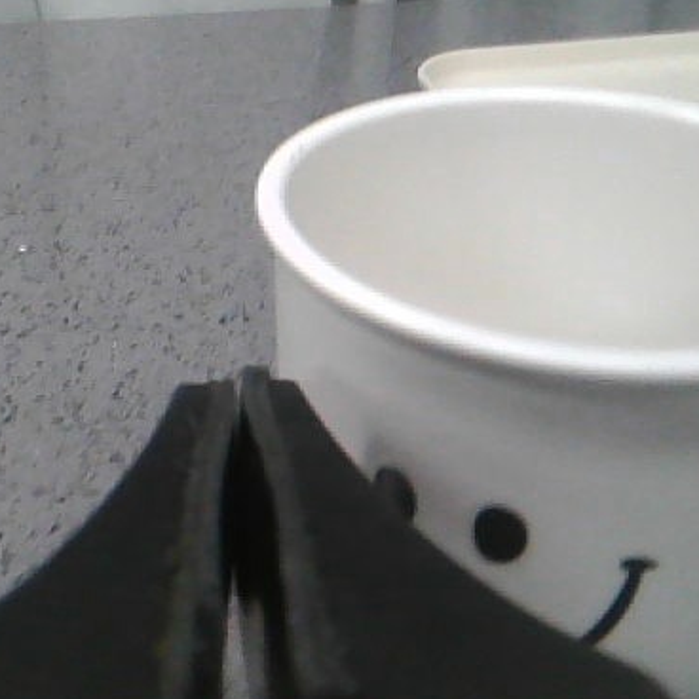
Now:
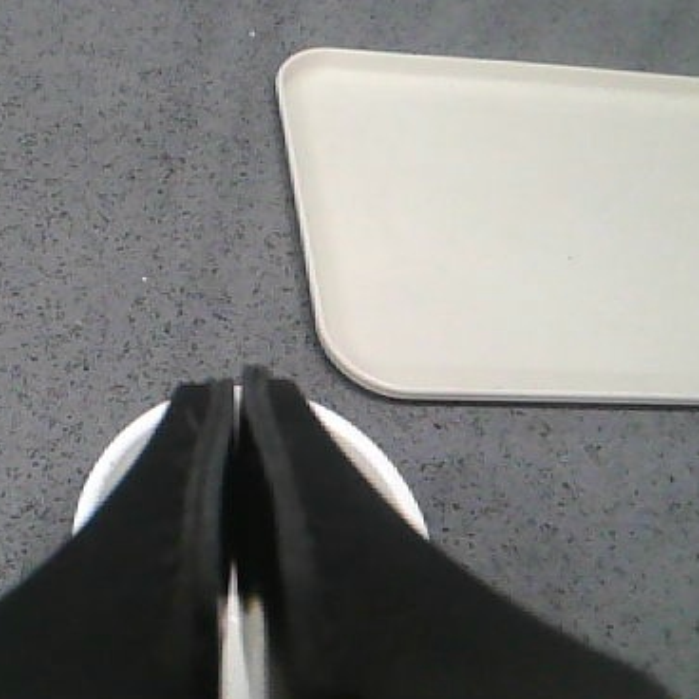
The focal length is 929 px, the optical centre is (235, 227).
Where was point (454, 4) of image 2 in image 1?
[599, 24]
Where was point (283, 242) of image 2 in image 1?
hidden
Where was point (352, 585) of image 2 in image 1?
on the gripper
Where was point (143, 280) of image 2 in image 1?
hidden
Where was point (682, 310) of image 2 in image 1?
out of view
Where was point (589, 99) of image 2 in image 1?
out of view
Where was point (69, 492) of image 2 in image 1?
hidden
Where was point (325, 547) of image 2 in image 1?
on the gripper
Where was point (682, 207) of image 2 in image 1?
out of view
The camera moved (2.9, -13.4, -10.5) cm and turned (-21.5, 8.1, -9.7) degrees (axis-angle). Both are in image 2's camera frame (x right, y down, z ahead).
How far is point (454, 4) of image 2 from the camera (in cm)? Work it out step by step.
Same point in image 1: (599, 24)
Lens distortion: small
Corrected for the turn = (599, 24) rotated by (21.5, -8.1, 9.7) degrees = (560, -305)
Shift in y = -305 - 4 = -309 px
Pixels from centre = -305 - 227 = -532 px
Depth = (focal length * move down - pixels from centre * move ahead) / shift = (929 * (-13.4) - (-532) * (-10.5)) / (-309) = (-12448.6 - 5586) / (-309) = -18034.6 / (-309) = 58.4 cm
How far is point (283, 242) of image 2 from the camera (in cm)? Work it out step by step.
Same point in image 1: hidden, so can't triangulate
Estimated depth: about 42.6 cm
